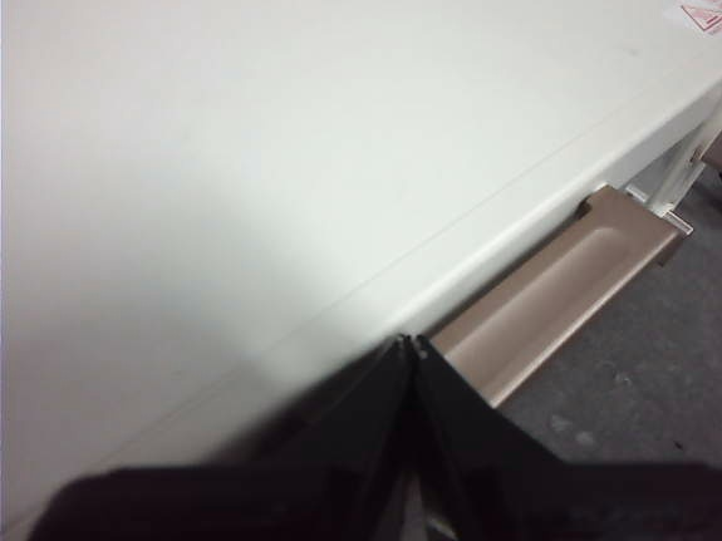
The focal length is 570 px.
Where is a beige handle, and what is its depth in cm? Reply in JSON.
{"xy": [504, 337], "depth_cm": 14.5}
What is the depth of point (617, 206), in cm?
17.7
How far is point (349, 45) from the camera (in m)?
0.19
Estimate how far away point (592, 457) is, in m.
0.32
